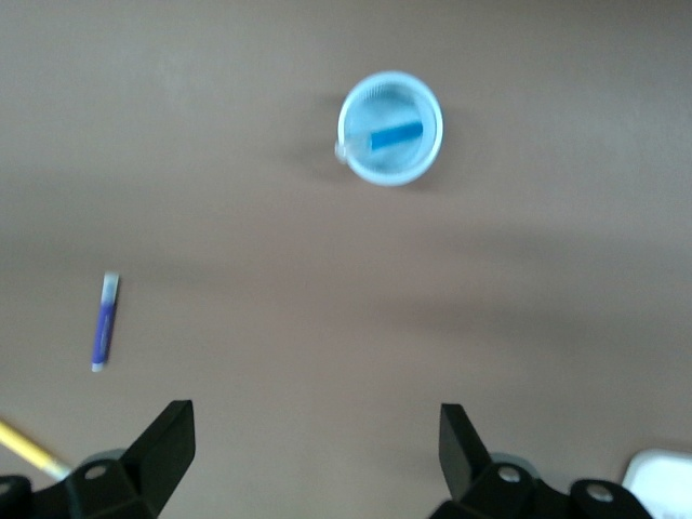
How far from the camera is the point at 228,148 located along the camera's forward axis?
46.5cm

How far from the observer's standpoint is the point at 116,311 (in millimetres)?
526

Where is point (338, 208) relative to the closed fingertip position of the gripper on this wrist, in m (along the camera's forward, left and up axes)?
(0.311, 0.000, 0.120)

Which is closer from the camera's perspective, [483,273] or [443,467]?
[443,467]

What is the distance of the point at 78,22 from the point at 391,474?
2.154 feet

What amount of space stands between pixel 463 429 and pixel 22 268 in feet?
1.948

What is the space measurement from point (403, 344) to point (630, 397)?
292 mm

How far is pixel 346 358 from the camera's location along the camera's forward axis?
524mm

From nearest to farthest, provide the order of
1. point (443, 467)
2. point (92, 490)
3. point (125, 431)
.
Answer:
point (92, 490), point (443, 467), point (125, 431)

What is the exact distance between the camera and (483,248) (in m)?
0.477

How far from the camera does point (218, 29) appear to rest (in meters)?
0.433

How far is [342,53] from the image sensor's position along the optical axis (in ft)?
1.417

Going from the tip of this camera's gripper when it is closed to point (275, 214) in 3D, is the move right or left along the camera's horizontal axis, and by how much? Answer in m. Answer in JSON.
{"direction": "left", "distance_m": 0.073}

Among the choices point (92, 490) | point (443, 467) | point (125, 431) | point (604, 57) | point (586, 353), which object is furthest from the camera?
point (125, 431)

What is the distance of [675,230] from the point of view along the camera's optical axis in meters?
0.459

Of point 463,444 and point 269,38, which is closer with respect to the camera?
point 463,444

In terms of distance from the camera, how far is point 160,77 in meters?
0.449

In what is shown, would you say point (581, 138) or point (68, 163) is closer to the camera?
point (581, 138)

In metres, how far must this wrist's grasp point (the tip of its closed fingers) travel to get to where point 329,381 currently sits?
0.383

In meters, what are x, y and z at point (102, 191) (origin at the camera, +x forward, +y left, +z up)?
(0.487, 0.289, 0.081)

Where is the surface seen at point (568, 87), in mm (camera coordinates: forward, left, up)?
(427, -226, 179)

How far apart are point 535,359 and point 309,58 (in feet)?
1.425

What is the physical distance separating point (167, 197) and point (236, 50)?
18.0 cm

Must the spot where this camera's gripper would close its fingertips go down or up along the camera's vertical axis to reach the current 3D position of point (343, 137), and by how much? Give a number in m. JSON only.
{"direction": "up", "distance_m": 0.166}

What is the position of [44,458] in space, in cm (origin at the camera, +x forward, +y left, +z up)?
(58.8, 43.0, -28.0)

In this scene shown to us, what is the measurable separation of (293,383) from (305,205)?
0.753 ft

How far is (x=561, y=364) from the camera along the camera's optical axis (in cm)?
51.0
